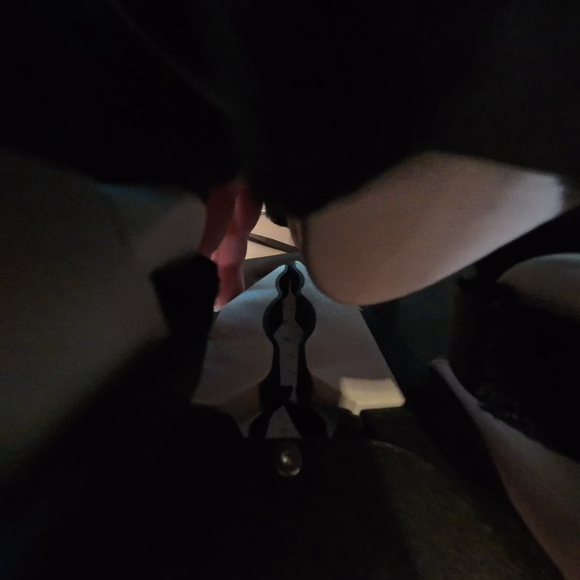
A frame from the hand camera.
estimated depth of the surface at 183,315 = 4.9cm
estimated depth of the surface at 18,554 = 3.8cm
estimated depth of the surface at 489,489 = 4.8cm
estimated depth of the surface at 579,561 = 4.3cm
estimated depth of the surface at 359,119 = 2.9cm
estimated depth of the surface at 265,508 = 4.3cm
